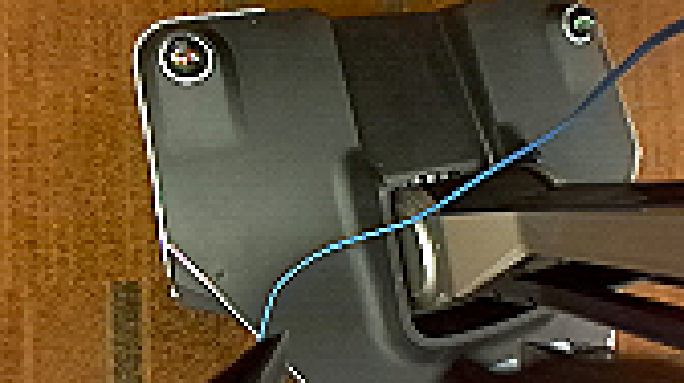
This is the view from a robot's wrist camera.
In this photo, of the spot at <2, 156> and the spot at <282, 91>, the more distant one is the spot at <2, 156>.
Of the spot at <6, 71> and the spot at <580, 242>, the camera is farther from the spot at <6, 71>.
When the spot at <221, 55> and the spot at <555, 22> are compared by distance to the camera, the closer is the spot at <221, 55>.
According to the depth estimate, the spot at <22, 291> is 23 inches from the camera.
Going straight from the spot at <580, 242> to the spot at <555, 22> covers 18 inches.
